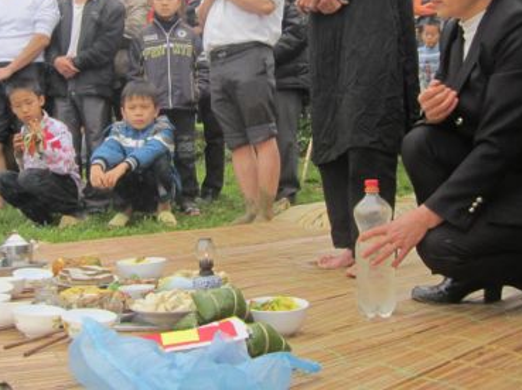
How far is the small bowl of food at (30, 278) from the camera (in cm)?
323.2
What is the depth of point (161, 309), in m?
2.58
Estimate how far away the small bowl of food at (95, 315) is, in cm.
255.7
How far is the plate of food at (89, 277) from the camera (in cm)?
310.5
